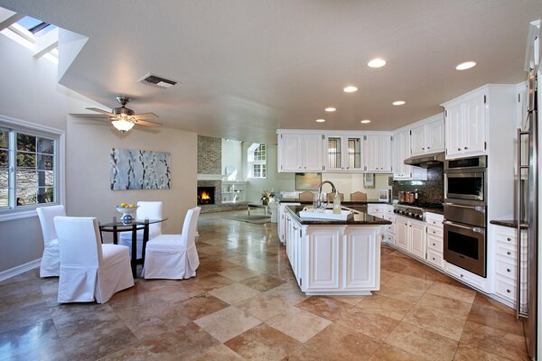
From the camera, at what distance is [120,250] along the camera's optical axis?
327 centimetres

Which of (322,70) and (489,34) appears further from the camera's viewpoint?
(322,70)

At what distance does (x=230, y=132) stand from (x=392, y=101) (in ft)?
11.8

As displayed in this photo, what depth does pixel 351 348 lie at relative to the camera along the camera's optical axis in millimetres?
2139

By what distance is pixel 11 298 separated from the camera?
118 inches

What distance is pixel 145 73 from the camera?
2.84 metres

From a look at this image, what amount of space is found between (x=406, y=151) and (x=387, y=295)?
10.2 ft

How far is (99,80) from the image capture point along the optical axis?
3.09 meters

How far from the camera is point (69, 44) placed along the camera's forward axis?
2.63 metres

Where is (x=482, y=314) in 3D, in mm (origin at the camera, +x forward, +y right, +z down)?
(2717, 2143, 1357)

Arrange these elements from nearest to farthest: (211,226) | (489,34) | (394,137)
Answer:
(489,34), (394,137), (211,226)

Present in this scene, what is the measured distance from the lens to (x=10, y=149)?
3752mm

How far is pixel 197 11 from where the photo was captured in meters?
1.77

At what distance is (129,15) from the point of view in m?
1.83

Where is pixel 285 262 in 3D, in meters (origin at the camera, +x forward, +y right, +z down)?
(4.40, 0.24, 1.34)

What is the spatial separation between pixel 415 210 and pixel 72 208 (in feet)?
19.5

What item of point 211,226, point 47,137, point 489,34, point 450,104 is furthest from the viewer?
point 211,226

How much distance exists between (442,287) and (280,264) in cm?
220

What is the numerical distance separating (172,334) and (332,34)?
278 centimetres

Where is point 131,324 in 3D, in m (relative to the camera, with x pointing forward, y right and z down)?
(2.48, -1.29, 1.33)

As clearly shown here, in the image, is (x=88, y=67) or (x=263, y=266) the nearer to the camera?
(x=88, y=67)

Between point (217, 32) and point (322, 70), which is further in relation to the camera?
point (322, 70)

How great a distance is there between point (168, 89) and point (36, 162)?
2671mm
